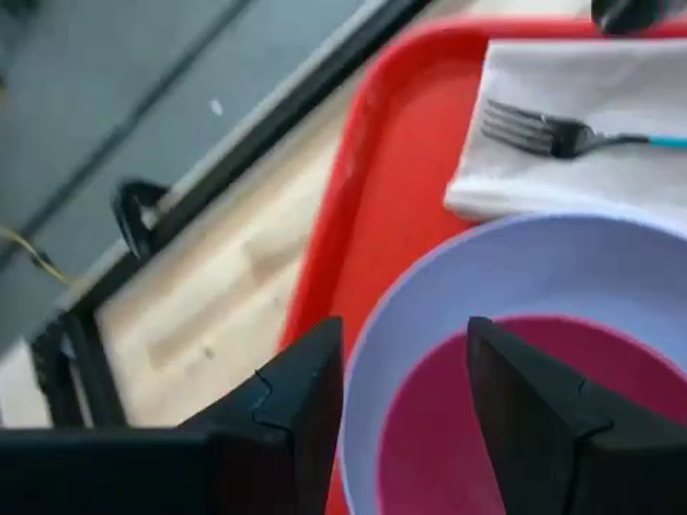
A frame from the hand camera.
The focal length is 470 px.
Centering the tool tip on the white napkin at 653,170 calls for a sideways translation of six inches to the right.
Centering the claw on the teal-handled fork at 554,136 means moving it four inches to the right and one inch up.
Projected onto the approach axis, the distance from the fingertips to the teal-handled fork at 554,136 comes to seven inches.
